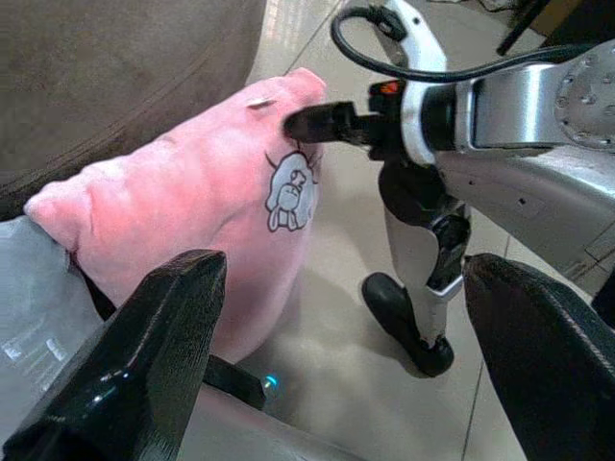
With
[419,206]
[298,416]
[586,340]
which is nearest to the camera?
[586,340]

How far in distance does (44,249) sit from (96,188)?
4.7 cm

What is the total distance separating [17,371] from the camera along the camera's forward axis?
22.9 centimetres

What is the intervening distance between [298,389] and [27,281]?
47.5 cm

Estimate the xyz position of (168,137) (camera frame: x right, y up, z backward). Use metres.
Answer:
(-0.108, 0.071, -0.301)

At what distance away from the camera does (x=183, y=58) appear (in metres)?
0.327

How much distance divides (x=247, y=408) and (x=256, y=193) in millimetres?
166

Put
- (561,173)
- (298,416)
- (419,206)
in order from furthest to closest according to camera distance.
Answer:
(298,416) → (419,206) → (561,173)

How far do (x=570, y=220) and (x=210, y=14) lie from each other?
332 mm

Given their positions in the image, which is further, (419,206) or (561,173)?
(419,206)

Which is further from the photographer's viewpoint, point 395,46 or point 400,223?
point 400,223

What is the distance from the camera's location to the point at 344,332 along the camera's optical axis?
665 millimetres

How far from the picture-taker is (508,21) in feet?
3.431

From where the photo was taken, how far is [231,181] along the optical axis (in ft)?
1.000

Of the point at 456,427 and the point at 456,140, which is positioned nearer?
the point at 456,140

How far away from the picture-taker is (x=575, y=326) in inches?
2.65

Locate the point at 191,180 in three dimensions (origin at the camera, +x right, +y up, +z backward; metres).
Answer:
(-0.086, 0.037, -0.287)

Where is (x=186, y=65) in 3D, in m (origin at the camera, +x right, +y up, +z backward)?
(-0.104, 0.140, -0.333)

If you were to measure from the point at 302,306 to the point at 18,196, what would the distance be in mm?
474

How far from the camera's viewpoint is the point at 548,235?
0.290 m

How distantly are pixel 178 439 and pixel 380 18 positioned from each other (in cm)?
26.2

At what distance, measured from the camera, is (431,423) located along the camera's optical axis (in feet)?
2.053

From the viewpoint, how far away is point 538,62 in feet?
0.681
